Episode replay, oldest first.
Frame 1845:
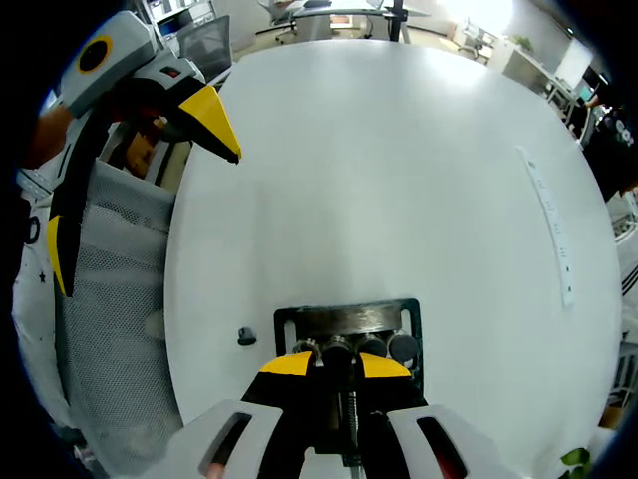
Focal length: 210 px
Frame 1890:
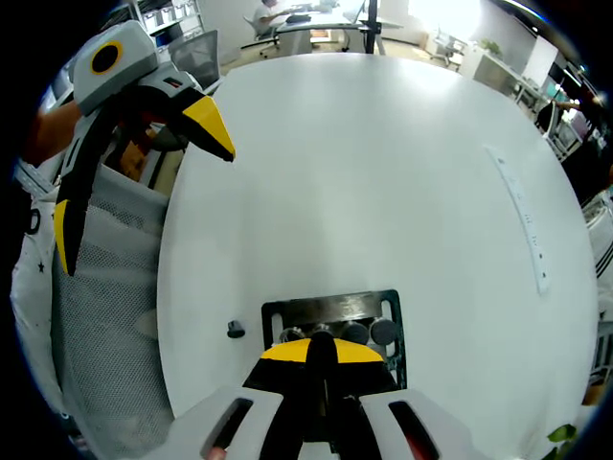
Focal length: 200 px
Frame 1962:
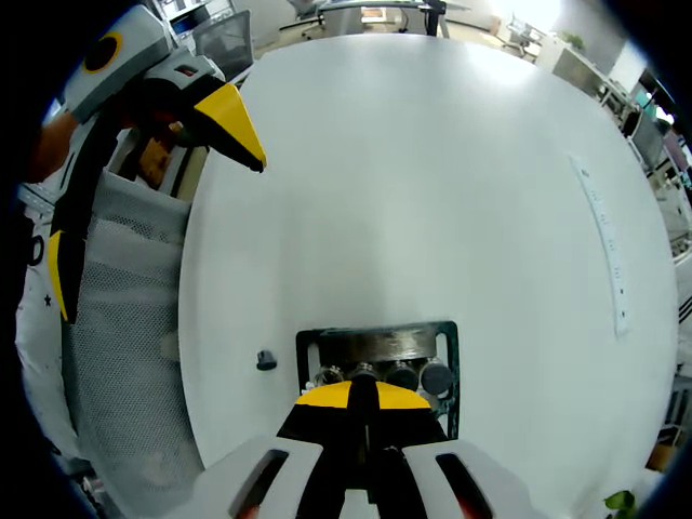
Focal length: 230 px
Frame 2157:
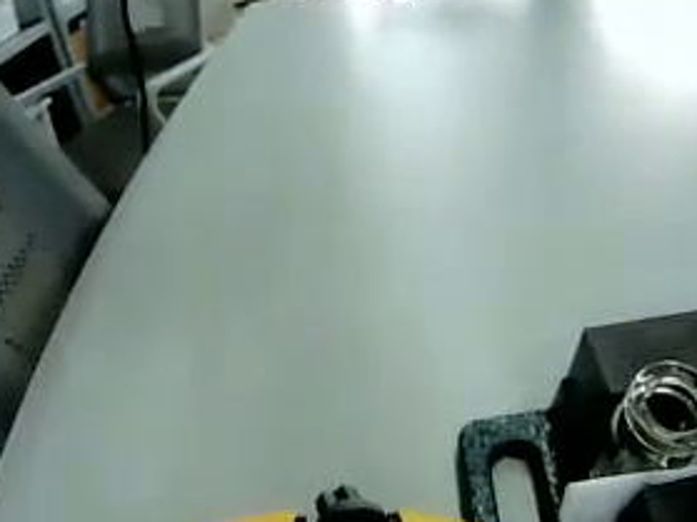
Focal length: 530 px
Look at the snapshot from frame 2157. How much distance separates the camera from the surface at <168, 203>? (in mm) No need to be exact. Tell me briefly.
Close to 264 mm.

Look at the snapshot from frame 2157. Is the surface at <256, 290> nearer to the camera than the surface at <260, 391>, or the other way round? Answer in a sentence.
The closer one is the surface at <260, 391>.

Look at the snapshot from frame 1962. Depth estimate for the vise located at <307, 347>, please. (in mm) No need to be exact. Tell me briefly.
Maybe 184 mm.

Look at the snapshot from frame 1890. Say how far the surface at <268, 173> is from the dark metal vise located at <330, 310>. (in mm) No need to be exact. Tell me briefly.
Close to 188 mm.

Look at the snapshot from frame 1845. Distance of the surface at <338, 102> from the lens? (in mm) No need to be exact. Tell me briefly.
Approximately 263 mm.

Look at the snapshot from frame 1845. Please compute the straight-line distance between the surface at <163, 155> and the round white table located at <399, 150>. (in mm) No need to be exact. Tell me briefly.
About 1673 mm, straight-line.

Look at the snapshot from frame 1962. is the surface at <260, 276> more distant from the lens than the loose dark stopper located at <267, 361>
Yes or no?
yes

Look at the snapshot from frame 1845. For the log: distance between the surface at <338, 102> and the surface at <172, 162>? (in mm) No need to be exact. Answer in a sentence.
I'd say 1538 mm.

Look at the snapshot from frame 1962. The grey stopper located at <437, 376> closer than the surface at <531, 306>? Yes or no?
yes

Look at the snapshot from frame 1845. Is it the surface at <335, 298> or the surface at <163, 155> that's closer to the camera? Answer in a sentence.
The surface at <335, 298> is nearer.

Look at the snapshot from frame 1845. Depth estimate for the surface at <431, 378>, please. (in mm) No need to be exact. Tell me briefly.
Estimated at 168 mm.

